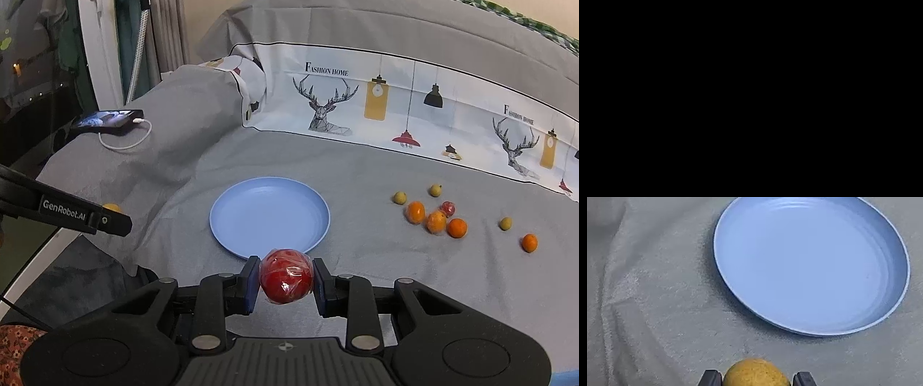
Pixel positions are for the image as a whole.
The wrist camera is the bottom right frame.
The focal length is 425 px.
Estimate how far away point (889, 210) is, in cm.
49.8
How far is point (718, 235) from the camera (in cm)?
41.8
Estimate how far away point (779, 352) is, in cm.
37.4
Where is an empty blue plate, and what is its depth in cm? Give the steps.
Position in the image: (811, 258)
Opposite edges: (717, 223), (904, 294)
Apparent span = sqrt((904 - 717)^2 + (294 - 223)^2) = 200 px
Actual span: about 20.1 cm
Distance from the camera = focal length * actual span / apparent span = 425 * 20.1 / 200 = 42.7 cm
